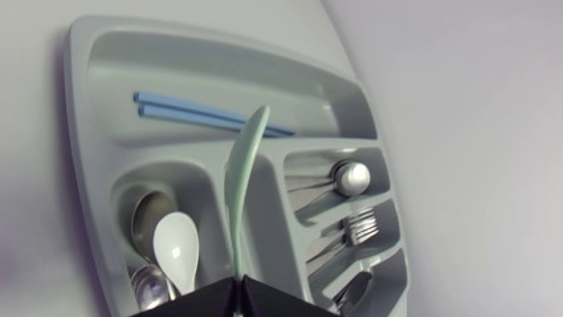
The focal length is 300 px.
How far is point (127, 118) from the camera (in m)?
0.172
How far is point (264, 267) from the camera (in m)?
0.210
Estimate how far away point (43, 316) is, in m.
0.118
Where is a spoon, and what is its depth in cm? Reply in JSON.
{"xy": [176, 232], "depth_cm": 16.3}
